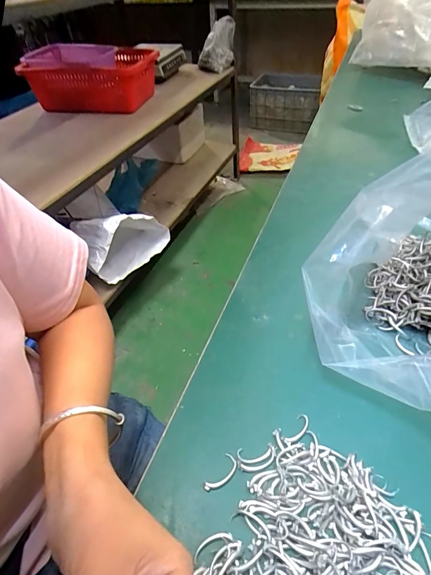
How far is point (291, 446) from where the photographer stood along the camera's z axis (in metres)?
0.278

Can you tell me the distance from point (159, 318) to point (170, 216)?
0.455 meters

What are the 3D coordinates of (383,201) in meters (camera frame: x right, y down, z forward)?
(0.146, -0.074, 0.296)

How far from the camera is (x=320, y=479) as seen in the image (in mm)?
261

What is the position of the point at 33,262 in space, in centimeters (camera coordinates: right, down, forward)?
(-14.8, -2.0, 27.9)

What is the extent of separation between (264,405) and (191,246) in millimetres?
1414

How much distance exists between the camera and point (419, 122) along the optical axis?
73.5 cm

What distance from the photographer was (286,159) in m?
2.113

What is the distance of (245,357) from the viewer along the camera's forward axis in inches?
13.73

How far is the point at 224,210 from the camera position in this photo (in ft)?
5.803

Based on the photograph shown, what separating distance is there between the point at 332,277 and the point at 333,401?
0.112 m

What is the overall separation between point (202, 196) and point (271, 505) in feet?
6.238

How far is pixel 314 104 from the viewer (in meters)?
2.233

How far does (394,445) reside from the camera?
0.280 m

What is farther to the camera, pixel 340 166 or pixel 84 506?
pixel 340 166

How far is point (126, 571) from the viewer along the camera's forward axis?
0.166 meters

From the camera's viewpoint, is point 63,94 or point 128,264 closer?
point 128,264

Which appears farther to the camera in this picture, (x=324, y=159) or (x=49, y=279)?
(x=324, y=159)

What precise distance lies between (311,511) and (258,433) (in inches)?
2.58

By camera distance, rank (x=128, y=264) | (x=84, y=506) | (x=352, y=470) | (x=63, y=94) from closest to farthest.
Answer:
(x=84, y=506)
(x=352, y=470)
(x=128, y=264)
(x=63, y=94)

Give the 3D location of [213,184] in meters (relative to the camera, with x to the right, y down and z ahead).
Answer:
(-0.009, -0.612, 2.031)

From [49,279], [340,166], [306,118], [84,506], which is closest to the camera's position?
[84,506]

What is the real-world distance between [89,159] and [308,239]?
119.4 cm
